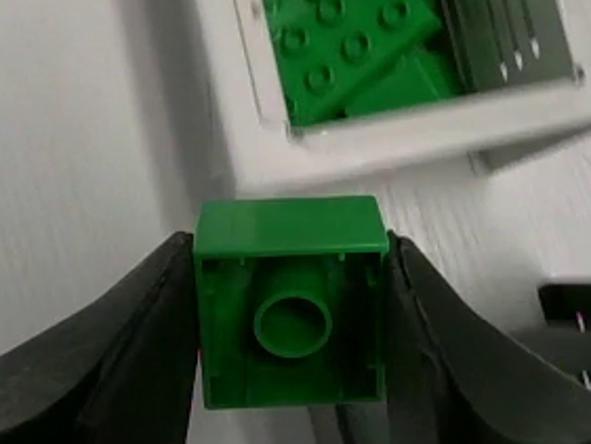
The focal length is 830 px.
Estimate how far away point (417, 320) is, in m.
0.10
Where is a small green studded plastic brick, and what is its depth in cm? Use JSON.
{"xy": [289, 268], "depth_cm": 13.4}
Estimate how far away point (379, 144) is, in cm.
19.6
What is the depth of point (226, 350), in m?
0.14
